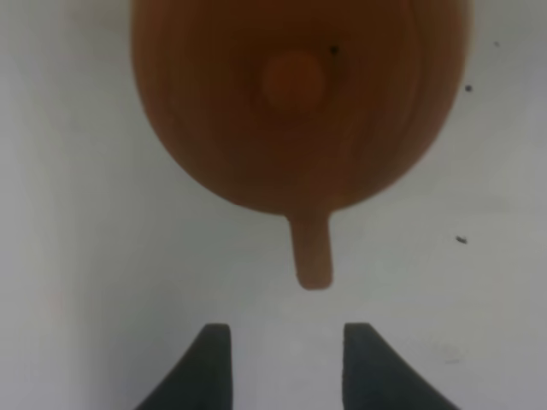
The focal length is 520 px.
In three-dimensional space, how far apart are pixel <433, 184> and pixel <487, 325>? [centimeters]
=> 6.6
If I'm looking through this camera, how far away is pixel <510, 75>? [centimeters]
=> 17.8
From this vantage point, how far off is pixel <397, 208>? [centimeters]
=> 19.9
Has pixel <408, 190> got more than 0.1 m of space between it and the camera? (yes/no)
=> yes
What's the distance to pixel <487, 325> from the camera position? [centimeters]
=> 21.4
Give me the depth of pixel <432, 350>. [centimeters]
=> 22.0
